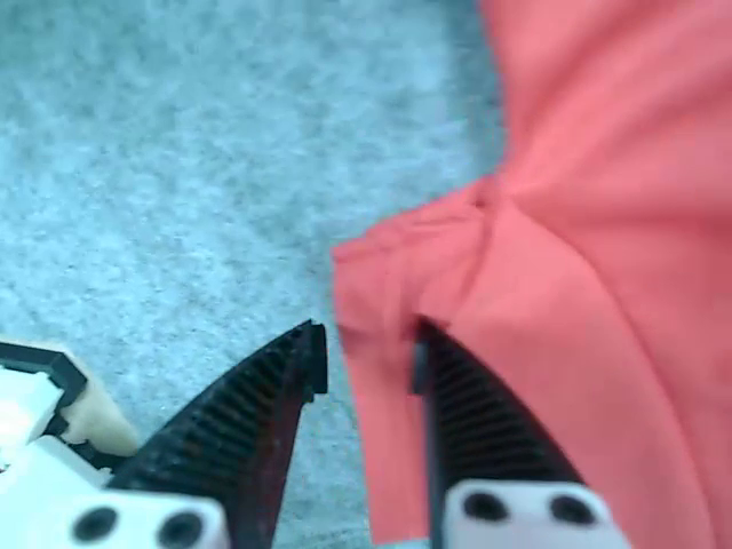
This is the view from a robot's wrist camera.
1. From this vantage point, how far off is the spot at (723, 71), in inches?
Roughly 3.9 in
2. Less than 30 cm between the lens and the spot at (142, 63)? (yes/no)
Yes
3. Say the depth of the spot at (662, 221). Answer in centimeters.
Roughly 11.5 cm
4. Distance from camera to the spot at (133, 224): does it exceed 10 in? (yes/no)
No
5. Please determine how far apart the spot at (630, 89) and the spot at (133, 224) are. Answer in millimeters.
Roughly 122 mm
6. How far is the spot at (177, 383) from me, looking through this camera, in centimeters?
Roughly 17.0 cm
